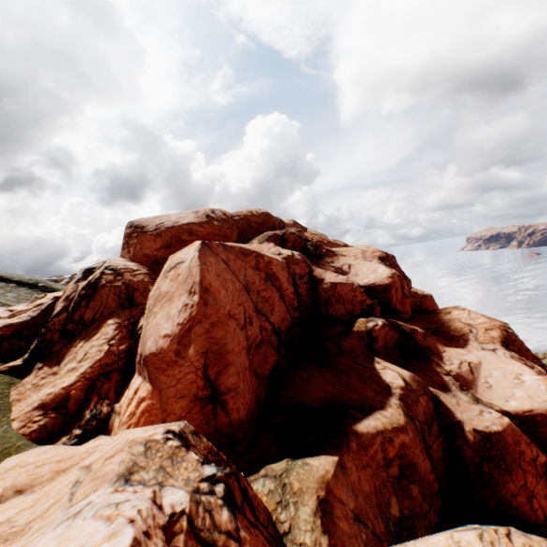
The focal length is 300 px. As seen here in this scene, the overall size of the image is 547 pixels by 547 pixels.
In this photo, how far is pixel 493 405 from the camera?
21.3 m

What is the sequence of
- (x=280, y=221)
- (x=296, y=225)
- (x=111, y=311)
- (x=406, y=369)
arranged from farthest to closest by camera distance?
(x=296, y=225) → (x=280, y=221) → (x=111, y=311) → (x=406, y=369)

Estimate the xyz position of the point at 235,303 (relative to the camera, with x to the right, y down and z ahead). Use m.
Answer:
(-2.56, 2.06, 20.34)

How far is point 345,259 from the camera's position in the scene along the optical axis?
3852 centimetres

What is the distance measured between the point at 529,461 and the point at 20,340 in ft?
142

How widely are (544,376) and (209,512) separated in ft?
87.2

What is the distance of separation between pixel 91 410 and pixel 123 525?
60.1ft

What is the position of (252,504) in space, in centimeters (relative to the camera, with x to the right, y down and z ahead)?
(-68, 750, 980)

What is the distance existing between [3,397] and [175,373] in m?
17.4

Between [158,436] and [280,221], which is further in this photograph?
[280,221]

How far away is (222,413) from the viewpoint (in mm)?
15187

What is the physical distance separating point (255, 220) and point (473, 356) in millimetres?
27985

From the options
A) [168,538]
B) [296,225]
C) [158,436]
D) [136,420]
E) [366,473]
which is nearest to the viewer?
[168,538]

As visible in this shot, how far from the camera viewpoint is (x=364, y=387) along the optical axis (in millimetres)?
19427

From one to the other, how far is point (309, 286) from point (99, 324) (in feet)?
63.1

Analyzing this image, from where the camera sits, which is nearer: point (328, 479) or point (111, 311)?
point (328, 479)

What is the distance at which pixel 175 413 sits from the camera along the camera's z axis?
53.2 feet

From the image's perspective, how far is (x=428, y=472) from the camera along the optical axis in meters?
16.7

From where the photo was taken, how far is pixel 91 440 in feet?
64.3

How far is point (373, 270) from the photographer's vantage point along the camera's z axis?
3398 centimetres

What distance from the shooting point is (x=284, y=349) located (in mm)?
25308

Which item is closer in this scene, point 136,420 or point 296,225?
point 136,420

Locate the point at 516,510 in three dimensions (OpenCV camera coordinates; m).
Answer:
(13.92, 13.54, 17.09)
